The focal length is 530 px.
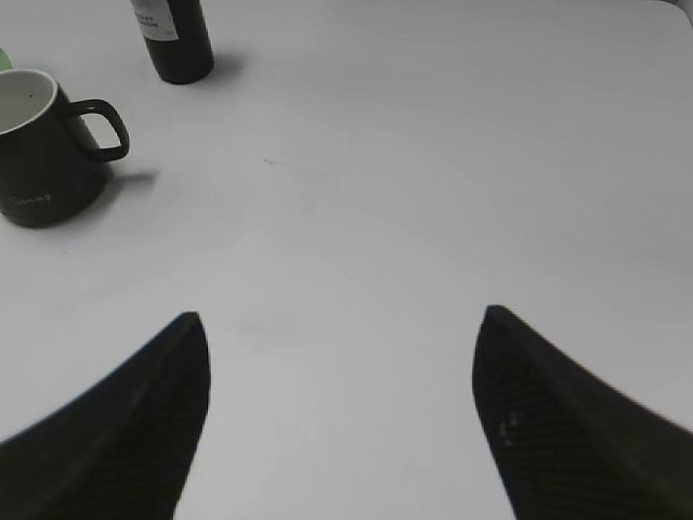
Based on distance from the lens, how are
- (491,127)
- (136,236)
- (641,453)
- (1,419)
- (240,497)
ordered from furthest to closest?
1. (491,127)
2. (136,236)
3. (1,419)
4. (240,497)
5. (641,453)

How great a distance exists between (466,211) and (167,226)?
23.4cm

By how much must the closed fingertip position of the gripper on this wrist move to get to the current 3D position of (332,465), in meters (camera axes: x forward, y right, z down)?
(0.181, -0.008, 0.102)

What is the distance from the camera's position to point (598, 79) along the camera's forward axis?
0.513 metres

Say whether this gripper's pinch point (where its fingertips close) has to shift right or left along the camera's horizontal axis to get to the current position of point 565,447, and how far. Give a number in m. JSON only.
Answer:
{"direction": "right", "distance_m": 0.033}

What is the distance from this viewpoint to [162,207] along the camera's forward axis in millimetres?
429

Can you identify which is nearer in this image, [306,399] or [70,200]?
[306,399]

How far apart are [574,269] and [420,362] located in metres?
0.134

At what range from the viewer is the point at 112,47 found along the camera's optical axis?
57.5 cm

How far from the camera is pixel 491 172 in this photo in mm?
441

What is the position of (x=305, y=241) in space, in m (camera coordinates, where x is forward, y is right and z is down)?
(0.403, -0.033, 0.001)

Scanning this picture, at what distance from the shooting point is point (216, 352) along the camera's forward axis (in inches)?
13.70

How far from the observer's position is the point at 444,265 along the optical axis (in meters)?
0.385

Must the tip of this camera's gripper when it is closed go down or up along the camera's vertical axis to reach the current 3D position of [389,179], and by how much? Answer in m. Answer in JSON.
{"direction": "up", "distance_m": 0.076}

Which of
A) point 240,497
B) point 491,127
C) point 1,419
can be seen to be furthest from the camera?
point 491,127

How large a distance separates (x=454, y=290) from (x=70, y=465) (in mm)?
324

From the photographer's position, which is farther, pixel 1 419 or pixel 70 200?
pixel 70 200

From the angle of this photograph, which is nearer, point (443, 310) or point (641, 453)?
point (641, 453)

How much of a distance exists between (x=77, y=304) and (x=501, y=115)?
1.252 feet

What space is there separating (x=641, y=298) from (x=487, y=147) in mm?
172

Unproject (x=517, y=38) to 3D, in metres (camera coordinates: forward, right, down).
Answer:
(0.561, 0.176, -0.211)

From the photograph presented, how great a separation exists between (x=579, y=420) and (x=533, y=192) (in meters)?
0.373

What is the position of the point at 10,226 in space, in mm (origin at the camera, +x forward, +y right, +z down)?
(421, -266, -10)

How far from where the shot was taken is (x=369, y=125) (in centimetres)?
48.3

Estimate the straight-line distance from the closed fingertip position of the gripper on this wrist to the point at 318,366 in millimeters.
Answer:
226

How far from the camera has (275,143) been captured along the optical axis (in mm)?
472

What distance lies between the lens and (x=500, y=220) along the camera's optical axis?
16.13 inches
